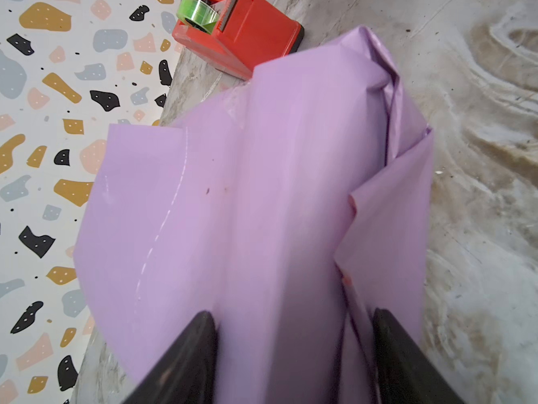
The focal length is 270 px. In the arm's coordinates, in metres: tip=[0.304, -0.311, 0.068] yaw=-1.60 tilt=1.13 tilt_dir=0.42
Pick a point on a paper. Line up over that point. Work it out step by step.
Paper: at (268, 197)
Going straight down, the gripper lands at: (293, 332)
Offset right in the picture ≈ 0.017 m (measured in the arm's xy plane; from this camera angle, the point appears left of the landing spot)
Offset up in the picture ≈ 0.033 m
Picture right, in the arm's axes = (cos(yaw), sin(yaw)) = (cos(-1.60), sin(-1.60)) = (-0.029, -1.000)
Picture up, in the arm's axes = (-sin(yaw), cos(yaw)) = (1.000, -0.029)
Move = offset right × picture right + offset up × picture up = 0.017 × (-0.029, -1.000) + 0.033 × (1.000, -0.029) = (0.033, -0.018) m
Goal = tip + move = (0.304, -0.311) + (0.033, -0.018) = (0.337, -0.329) m
Length of the move = √(0.033² + (-0.018)²) = 0.038 m
Lined up to begin with (within 0.02 m)? 0.038 ≥ 0.02, so no
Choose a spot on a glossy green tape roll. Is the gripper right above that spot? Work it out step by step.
Glossy green tape roll: at (195, 14)
Going straight down, the gripper lands at: (293, 332)
Offset right in the picture ≈ -0.106 m
Offset up in the picture ≈ 0.252 m
Picture right, in the arm's axes = (cos(yaw), sin(yaw)) = (cos(-1.60), sin(-1.60)) = (-0.029, -1.000)
Picture up, in the arm's axes = (-sin(yaw), cos(yaw)) = (1.000, -0.029)
Move = offset right × picture right + offset up × picture up = -0.106 × (-0.029, -1.000) + 0.252 × (1.000, -0.029) = (0.255, 0.099) m
Goal = tip + move = (0.304, -0.311) + (0.255, 0.099) = (0.559, -0.212) m
Length of the move = √(0.255² + 0.099²) = 0.274 m
Lined up (within 0.02 m)? 0.274 ≥ 0.02, so no
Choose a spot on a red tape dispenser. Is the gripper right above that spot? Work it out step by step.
Red tape dispenser: at (235, 31)
Going straight down, the gripper lands at: (293, 332)
Offset right in the picture ≈ -0.057 m
Offset up in the picture ≈ 0.197 m
Picture right, in the arm's axes = (cos(yaw), sin(yaw)) = (cos(-1.60), sin(-1.60)) = (-0.029, -1.000)
Picture up, in the arm's axes = (-sin(yaw), cos(yaw)) = (1.000, -0.029)
Move = offset right × picture right + offset up × picture up = -0.057 × (-0.029, -1.000) + 0.197 × (1.000, -0.029) = (0.199, 0.051) m
Goal = tip + move = (0.304, -0.311) + (0.199, 0.051) = (0.503, -0.260) m
Length of the move = √(0.199² + 0.051²) = 0.205 m
Lined up (within 0.02 m)? 0.205 ≥ 0.02, so no
